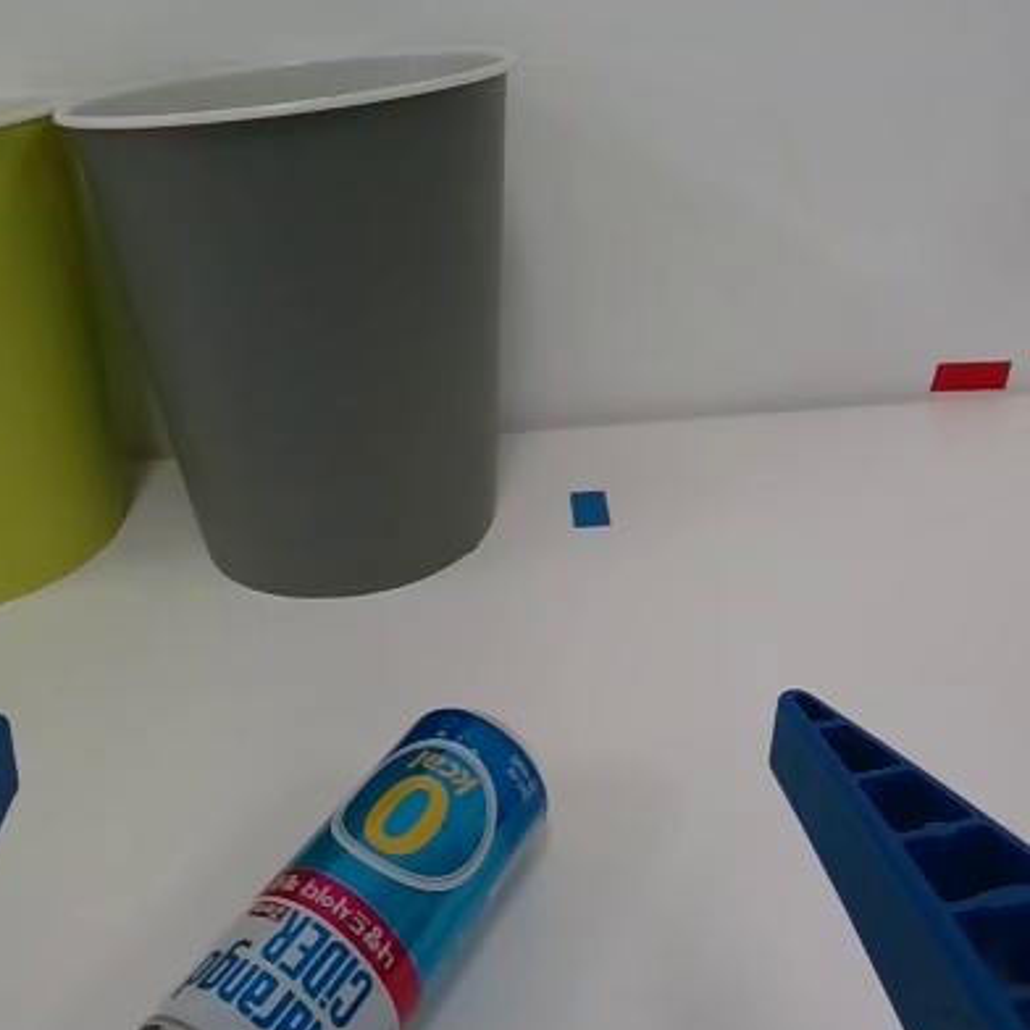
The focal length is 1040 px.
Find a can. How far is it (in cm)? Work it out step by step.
Location: (356, 936)
Edges: (279, 874), (426, 1006)
Span in the image = √((426 − 279)² + (1006 − 874)²) = 198 px
Physical span ≈ 5.3 cm
Depth = focal length × physical span ÷ span in the image = 1040 × 5.3 ÷ 198 = 27.8 cm
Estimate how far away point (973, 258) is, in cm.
58.7
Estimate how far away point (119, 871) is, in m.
0.354
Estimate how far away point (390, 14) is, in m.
0.546
